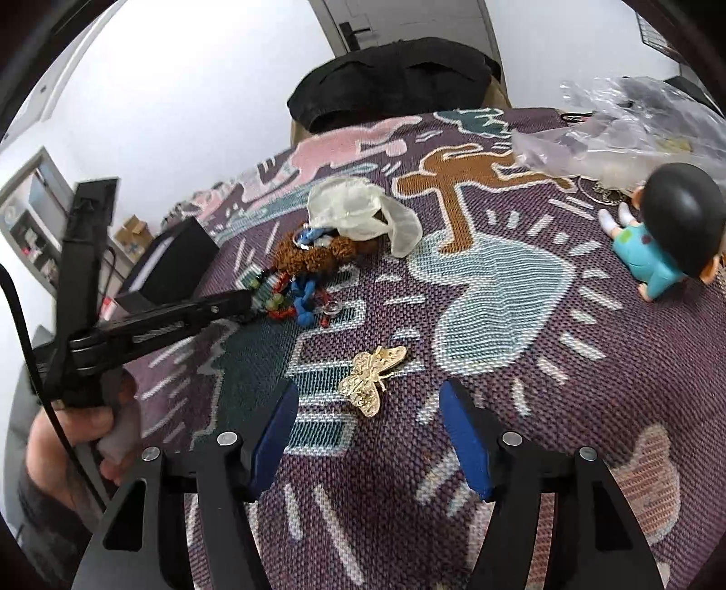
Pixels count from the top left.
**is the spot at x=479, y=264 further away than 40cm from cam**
No

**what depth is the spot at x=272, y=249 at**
It's roughly 26.6cm from the lens.

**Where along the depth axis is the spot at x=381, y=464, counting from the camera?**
About 11.6cm.

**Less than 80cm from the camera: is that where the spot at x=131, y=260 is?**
No

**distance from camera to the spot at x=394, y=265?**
19.5cm from the camera.

